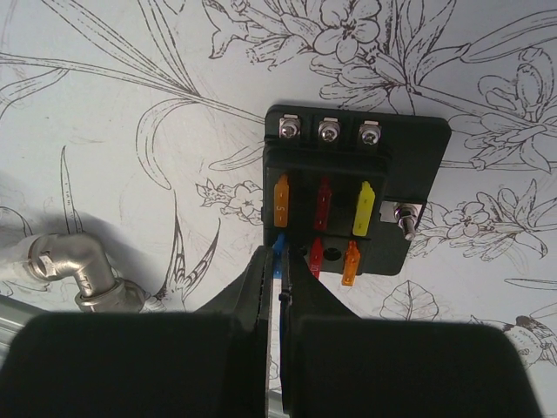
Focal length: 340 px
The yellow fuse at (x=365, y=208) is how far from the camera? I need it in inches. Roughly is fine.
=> approximately 5 in
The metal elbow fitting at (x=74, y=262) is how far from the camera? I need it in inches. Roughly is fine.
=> approximately 7 in
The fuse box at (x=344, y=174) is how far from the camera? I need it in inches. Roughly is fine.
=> approximately 5 in
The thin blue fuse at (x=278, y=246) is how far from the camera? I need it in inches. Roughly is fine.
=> approximately 5 in
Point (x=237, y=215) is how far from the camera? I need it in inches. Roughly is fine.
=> approximately 7 in
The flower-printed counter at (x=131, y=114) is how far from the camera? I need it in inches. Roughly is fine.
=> approximately 6 in
